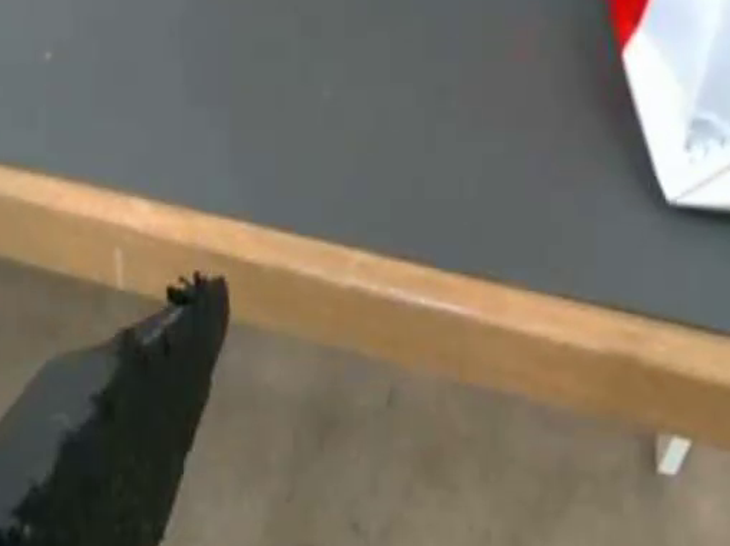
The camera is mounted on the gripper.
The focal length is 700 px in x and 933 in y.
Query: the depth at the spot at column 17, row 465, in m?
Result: 0.084 metres.
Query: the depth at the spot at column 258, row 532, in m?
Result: 0.990 metres.
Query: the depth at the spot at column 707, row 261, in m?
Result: 0.205 metres.
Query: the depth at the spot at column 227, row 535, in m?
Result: 0.989 metres.
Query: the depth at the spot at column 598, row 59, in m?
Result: 0.271 metres.
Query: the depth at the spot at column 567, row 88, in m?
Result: 0.259 metres.
